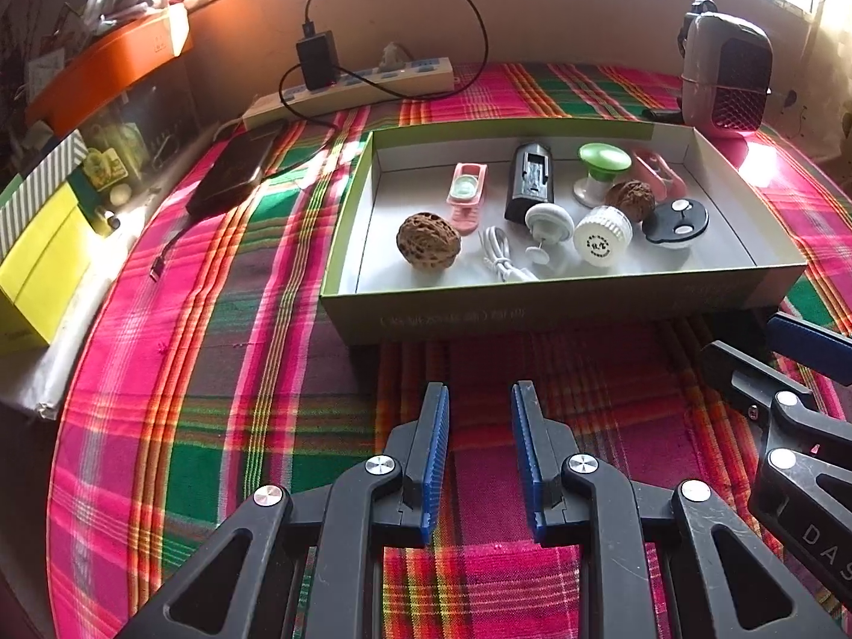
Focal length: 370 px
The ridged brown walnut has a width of 31 mm.
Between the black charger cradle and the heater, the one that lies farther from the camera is the heater.
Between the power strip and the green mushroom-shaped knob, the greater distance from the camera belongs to the power strip.
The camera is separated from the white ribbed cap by 179 mm.
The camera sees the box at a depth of 144 mm.
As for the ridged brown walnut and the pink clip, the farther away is the pink clip.
